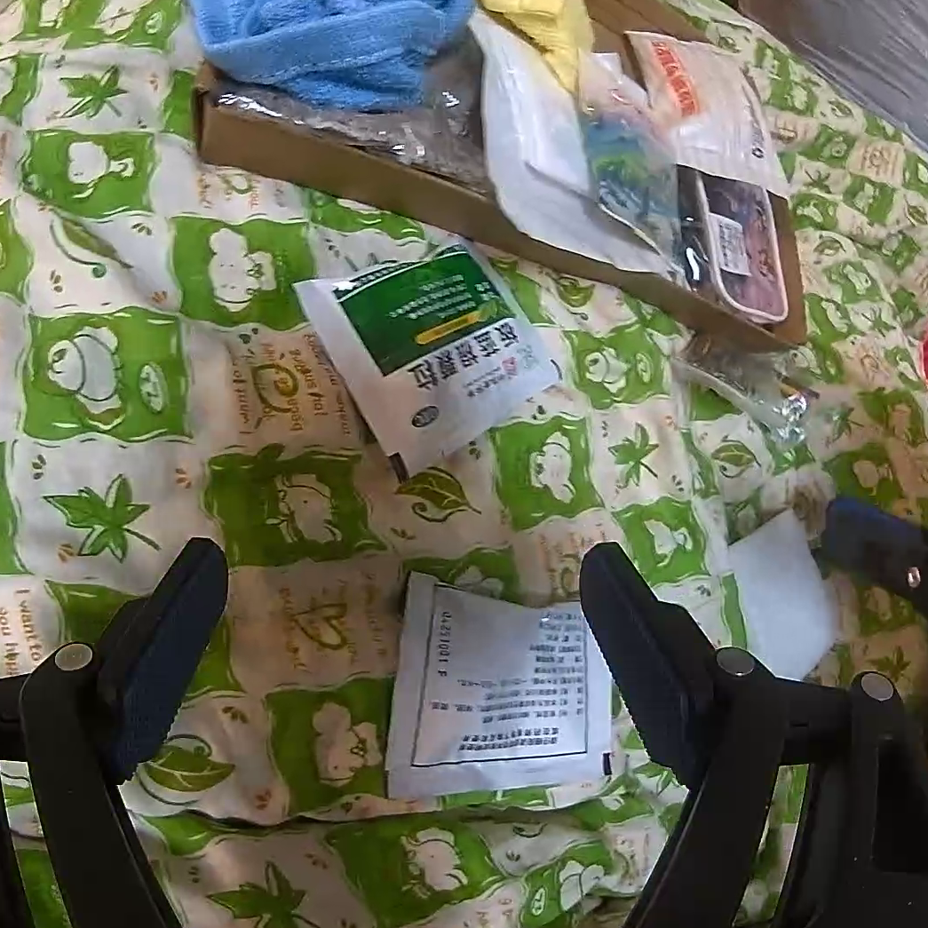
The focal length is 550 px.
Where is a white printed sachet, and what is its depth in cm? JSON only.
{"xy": [498, 704], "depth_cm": 15.0}
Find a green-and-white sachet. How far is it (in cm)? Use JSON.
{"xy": [428, 358], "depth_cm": 16.6}
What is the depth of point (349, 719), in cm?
13.2
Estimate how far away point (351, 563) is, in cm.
14.4
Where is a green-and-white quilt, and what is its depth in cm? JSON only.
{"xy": [53, 365], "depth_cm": 11.2}
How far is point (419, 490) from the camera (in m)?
0.16
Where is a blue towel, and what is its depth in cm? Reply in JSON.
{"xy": [329, 19], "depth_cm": 11.2}
